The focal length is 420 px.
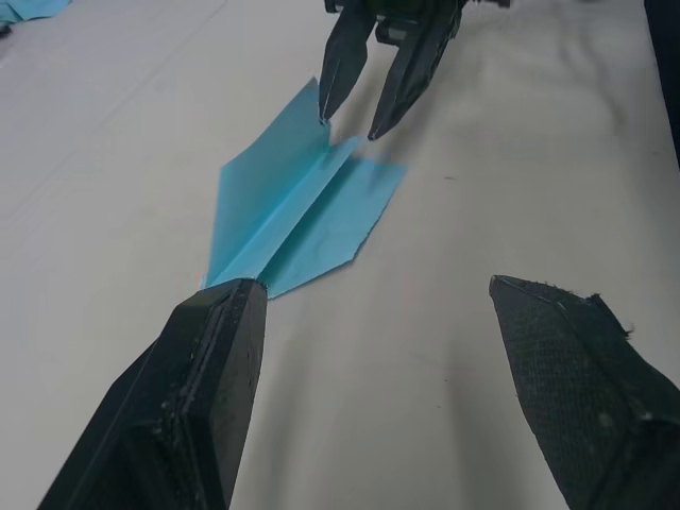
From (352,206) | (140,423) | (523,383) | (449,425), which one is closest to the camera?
(140,423)

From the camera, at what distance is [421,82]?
0.192 meters

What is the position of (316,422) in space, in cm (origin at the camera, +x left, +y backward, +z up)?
(0.9, -16.0, -6.5)

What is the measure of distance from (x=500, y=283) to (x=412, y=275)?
3.54 inches

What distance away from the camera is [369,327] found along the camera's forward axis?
179 millimetres

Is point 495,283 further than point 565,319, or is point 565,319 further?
point 495,283

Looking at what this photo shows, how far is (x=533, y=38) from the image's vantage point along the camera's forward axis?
28.1cm

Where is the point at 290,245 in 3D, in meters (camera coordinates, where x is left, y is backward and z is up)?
(0.025, -0.212, 0.004)

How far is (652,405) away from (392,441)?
0.108 m

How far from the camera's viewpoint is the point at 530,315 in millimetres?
82

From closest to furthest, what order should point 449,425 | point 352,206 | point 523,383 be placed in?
point 523,383 < point 449,425 < point 352,206

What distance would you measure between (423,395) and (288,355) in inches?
2.31

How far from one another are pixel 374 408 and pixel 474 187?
0.120 m

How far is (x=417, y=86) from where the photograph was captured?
0.632 feet

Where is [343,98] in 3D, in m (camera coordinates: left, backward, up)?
(-0.002, -0.227, 0.085)

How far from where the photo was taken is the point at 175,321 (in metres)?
0.072

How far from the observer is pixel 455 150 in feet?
0.755

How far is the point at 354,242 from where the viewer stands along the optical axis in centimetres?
20.5

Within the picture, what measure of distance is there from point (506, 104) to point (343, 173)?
10.6cm

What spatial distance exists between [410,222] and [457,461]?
0.109 metres

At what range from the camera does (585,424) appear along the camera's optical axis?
0.211 ft

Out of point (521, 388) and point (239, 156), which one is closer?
point (521, 388)

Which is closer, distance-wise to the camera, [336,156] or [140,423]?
[140,423]
